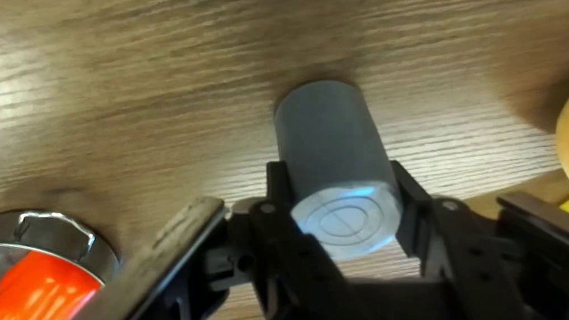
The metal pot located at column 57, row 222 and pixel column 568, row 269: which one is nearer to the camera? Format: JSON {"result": "pixel column 568, row 269"}
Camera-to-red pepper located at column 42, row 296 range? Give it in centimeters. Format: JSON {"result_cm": 21.5}
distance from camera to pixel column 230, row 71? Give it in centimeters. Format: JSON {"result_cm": 17.0}
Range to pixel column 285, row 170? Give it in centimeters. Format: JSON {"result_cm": 15.6}
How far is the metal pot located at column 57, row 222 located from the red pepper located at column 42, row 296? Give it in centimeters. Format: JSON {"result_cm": 3.9}
